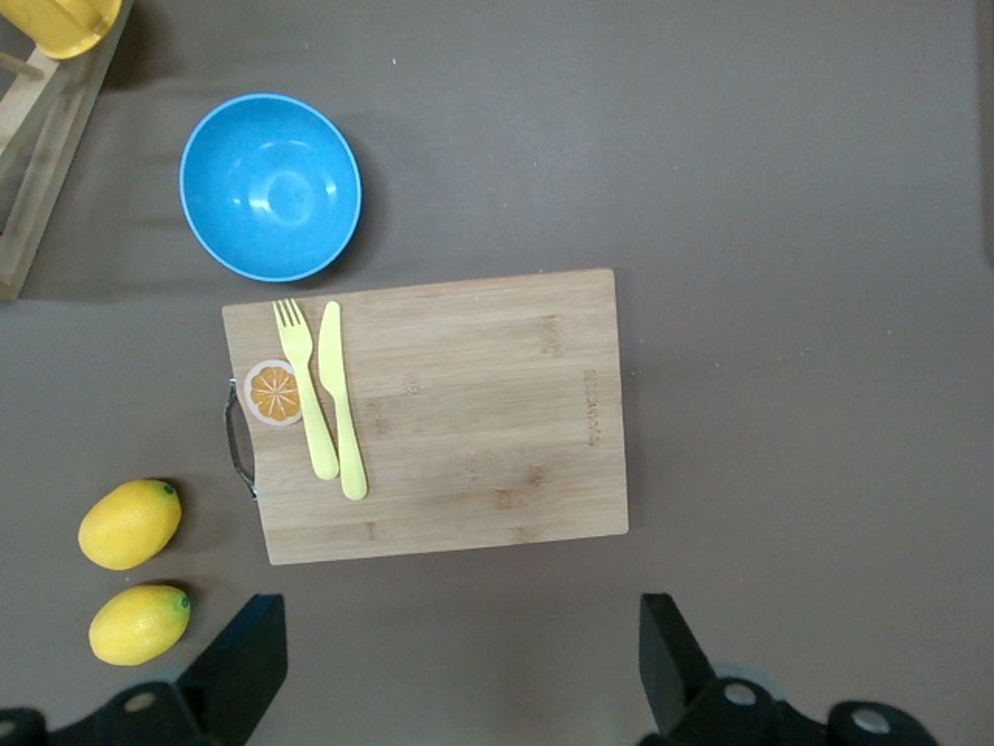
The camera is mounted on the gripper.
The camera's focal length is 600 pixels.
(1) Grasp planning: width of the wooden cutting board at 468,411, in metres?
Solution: 0.324 metres.
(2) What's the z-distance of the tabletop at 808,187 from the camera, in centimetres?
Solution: 50.1 centimetres.
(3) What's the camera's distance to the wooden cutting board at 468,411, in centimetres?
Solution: 52.1 centimetres.
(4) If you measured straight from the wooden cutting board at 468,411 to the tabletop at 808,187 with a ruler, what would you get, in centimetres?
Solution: 34.3 centimetres.
